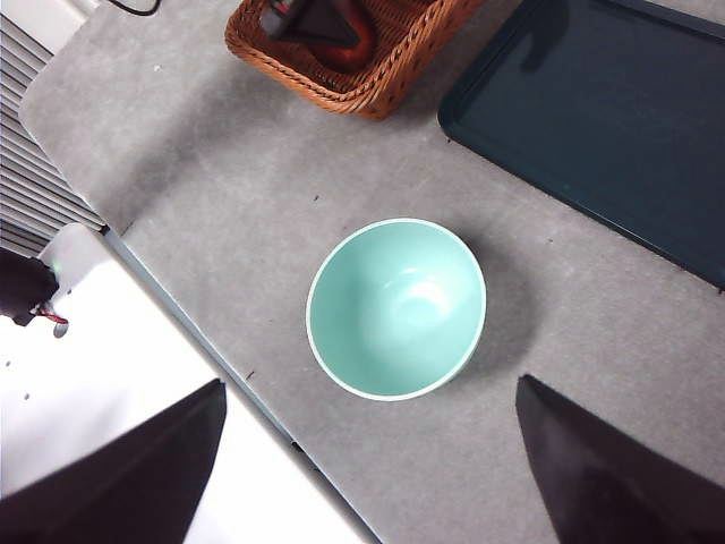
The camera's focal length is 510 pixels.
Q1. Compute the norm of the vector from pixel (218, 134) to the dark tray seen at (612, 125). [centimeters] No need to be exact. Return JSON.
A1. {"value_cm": 36}

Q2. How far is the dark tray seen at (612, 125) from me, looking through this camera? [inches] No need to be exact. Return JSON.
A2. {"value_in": 14}

